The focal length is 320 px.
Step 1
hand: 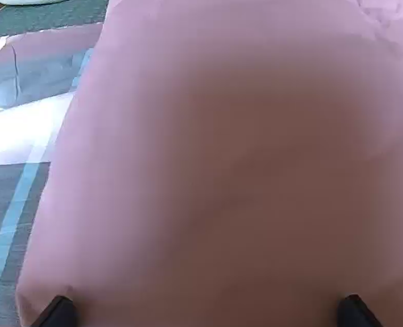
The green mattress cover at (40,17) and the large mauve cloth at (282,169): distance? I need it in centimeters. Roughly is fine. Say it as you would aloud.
Sixty-eight centimetres
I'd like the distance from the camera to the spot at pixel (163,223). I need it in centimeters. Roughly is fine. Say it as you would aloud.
Eleven centimetres
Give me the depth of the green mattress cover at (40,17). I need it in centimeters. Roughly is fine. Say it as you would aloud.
Fifty-eight centimetres
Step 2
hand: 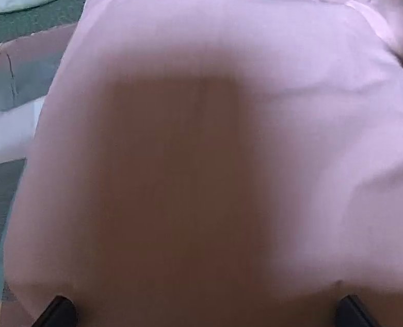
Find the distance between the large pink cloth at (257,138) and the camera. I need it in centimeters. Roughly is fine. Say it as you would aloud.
Thirteen centimetres
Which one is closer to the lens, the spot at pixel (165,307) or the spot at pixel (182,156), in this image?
The spot at pixel (165,307)
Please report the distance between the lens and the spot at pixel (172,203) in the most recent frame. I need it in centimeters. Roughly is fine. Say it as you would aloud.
Twelve centimetres
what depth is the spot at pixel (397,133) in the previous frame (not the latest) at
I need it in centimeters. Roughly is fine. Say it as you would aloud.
Thirteen centimetres
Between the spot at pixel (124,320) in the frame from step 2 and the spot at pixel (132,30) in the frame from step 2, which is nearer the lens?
The spot at pixel (124,320) in the frame from step 2
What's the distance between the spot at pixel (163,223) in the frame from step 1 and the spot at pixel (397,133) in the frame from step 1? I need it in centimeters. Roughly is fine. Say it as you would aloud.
Eleven centimetres
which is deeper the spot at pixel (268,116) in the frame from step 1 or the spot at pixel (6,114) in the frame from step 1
The spot at pixel (6,114) in the frame from step 1
